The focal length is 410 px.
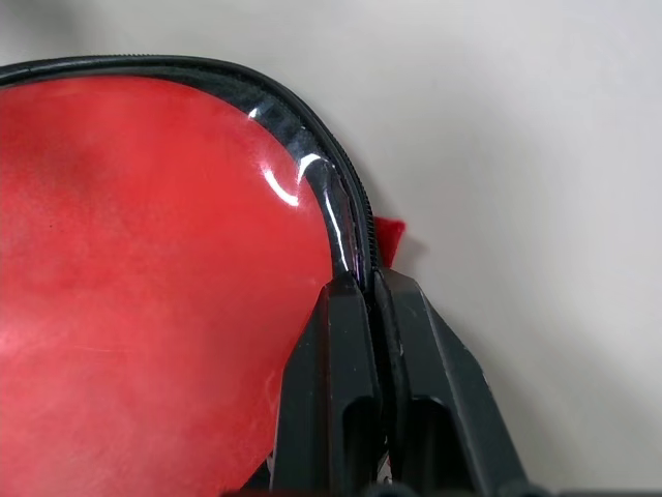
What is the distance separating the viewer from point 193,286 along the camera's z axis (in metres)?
0.109

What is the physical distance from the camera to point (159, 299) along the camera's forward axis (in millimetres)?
109

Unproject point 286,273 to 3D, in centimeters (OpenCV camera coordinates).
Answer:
(-1.0, 0.7, 10.5)

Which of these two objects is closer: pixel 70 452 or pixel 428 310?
pixel 428 310

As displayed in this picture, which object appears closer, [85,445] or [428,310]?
[428,310]

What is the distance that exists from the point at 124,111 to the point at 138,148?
1.5 centimetres

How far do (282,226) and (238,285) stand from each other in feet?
0.063

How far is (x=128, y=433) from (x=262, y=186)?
71mm

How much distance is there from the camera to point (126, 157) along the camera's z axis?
12.3cm

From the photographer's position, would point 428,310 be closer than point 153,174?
Yes

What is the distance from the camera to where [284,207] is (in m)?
0.110

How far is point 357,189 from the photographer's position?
4.06 inches

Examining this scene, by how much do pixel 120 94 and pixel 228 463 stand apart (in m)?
0.114

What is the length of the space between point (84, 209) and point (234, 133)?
0.050 metres

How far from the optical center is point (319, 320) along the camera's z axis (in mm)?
75

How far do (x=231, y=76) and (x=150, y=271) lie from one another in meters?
0.064

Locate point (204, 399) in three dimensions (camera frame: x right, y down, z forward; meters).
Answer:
(-0.030, 0.037, 0.099)

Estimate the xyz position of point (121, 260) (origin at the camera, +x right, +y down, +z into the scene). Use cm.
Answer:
(-5.7, 0.3, 11.4)

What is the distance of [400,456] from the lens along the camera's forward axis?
0.064m

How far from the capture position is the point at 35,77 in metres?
0.138

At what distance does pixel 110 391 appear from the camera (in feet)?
0.337
